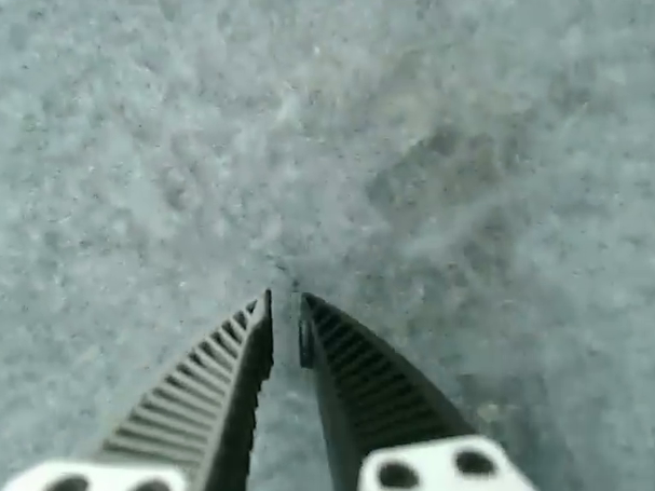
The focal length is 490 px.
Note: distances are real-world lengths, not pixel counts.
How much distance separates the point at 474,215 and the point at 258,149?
7.1cm

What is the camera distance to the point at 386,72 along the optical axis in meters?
0.16

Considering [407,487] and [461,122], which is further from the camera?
[461,122]

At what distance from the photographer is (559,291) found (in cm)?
14.5

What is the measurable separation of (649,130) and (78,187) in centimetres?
18.3

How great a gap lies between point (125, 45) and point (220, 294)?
9.4 cm

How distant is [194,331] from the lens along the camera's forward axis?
0.473 feet

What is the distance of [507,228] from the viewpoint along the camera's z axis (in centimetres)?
15.0

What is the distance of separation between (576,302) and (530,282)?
1.4 centimetres

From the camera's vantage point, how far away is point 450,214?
0.15 m

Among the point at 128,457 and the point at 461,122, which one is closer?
the point at 128,457

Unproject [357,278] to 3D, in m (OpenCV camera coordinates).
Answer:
(0.009, 0.010, 0.147)

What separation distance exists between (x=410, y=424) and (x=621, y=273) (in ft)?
0.32

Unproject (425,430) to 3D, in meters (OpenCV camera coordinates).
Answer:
(0.017, 0.032, 0.084)

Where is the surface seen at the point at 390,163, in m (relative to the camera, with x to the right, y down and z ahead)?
(0.020, -0.026, 0.155)

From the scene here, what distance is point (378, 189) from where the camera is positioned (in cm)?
15.3

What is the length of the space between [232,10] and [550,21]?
0.11m

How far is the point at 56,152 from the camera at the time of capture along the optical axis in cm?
16.0

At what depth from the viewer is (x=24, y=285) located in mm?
150

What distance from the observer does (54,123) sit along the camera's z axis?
0.16 m

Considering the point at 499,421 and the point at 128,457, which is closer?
the point at 128,457
